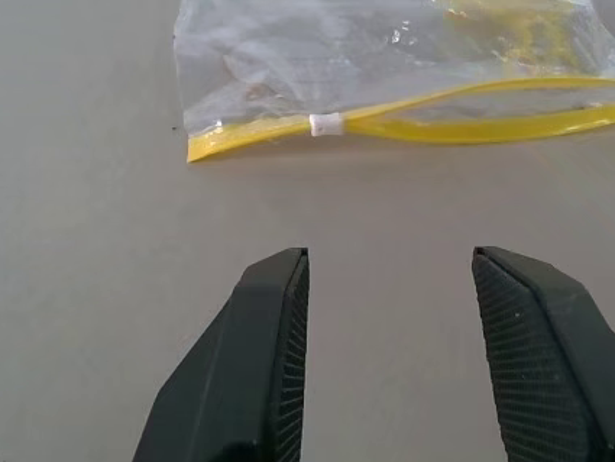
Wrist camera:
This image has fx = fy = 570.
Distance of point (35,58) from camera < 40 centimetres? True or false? true
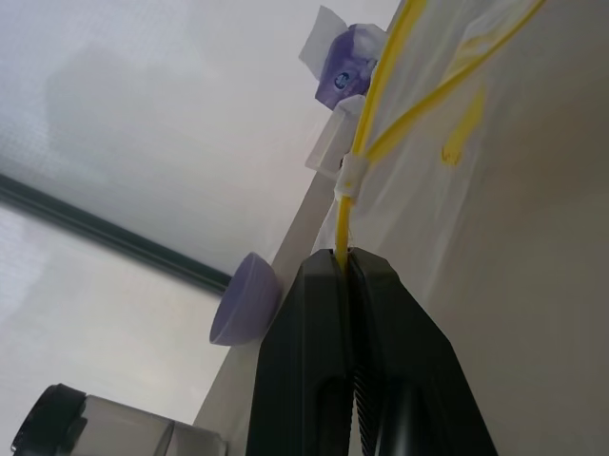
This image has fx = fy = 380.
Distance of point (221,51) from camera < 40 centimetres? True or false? false
